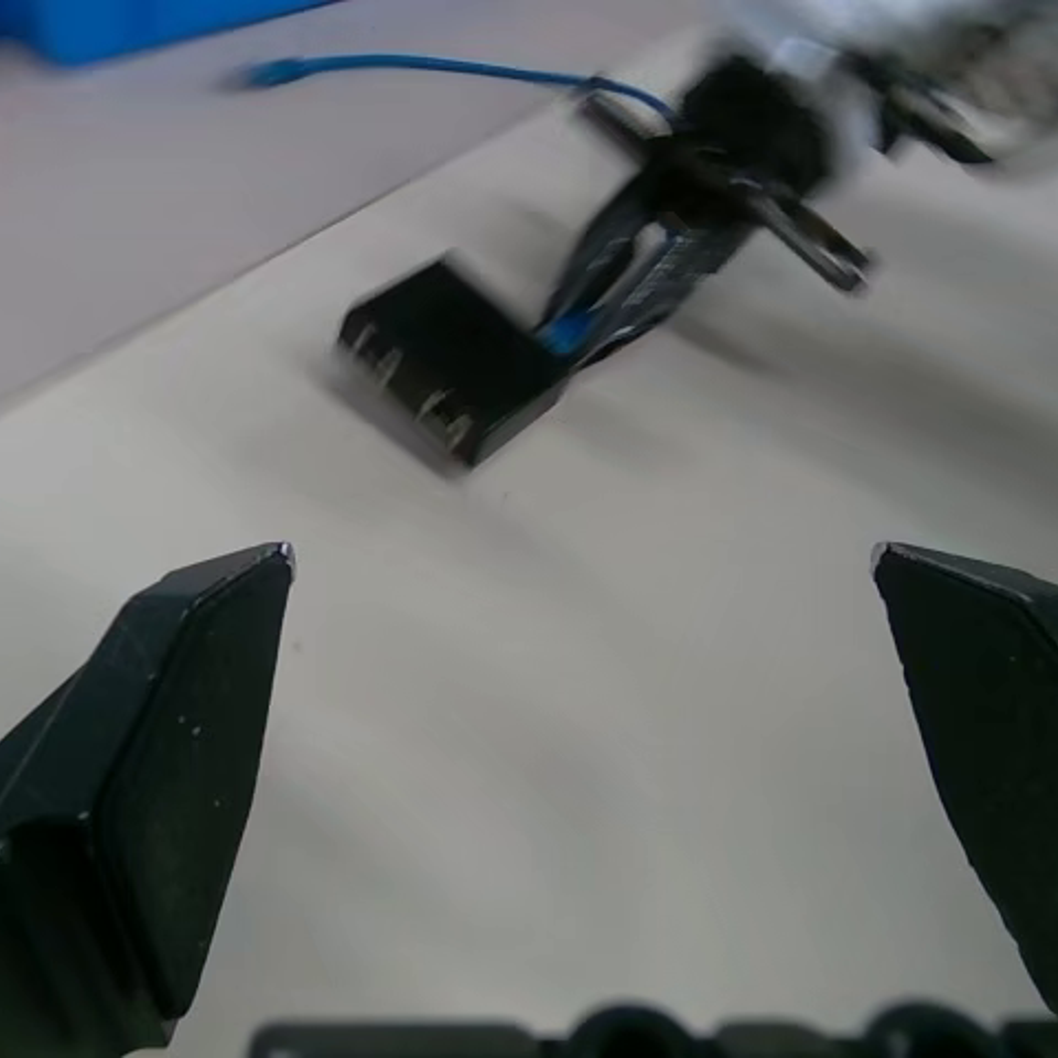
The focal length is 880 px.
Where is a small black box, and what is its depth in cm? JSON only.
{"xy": [474, 380], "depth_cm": 25.5}
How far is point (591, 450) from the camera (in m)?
0.28
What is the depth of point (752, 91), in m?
0.27
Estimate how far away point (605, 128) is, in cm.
29.4
